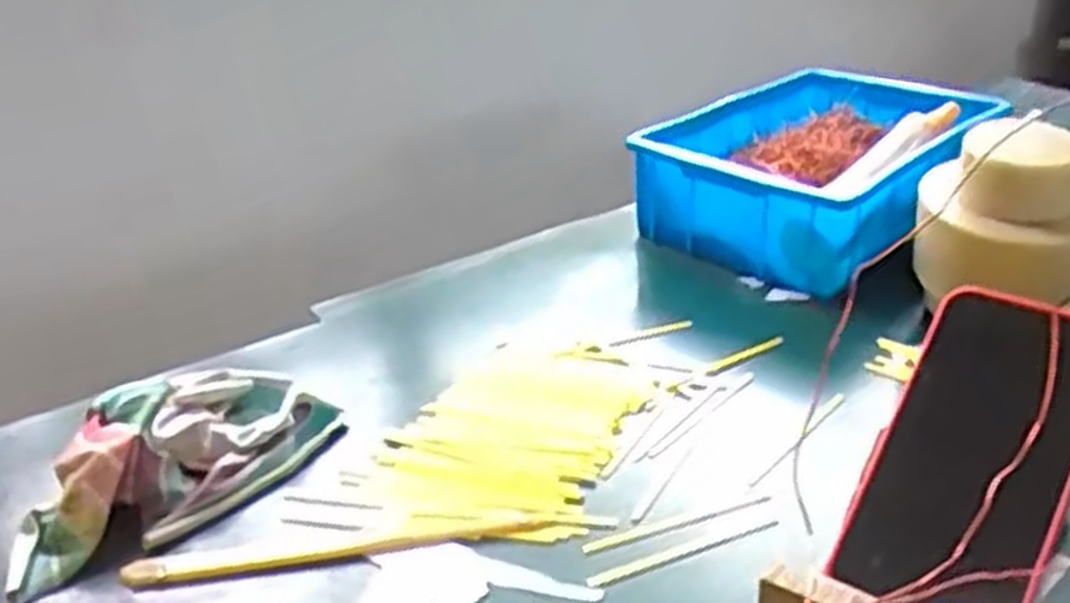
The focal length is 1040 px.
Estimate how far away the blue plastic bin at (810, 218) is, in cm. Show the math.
Endpoints: (638, 228), (1011, 107)
Physical size ≈ 33.4 cm
Size in pixels = √((1011 - 638)² + (228 - 107)²) = 392 px
Distance from the camera = focal length · physical size / size in pixels = 1040 · 33.4 / 392 = 88.6 cm
